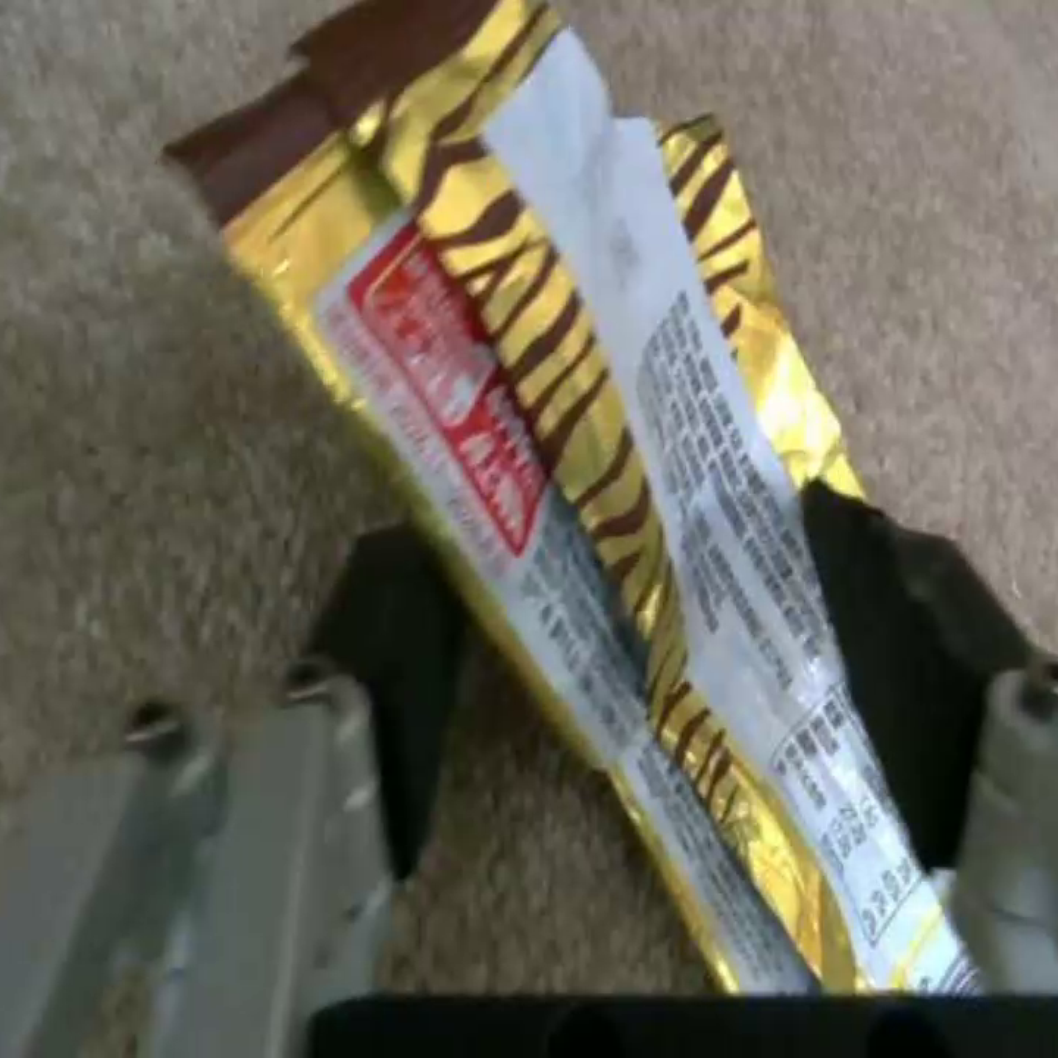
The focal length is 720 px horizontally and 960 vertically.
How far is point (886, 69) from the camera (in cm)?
28.2
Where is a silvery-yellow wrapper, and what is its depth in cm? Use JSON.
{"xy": [321, 237], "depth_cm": 9.2}
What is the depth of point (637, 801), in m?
0.123
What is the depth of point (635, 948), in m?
0.125
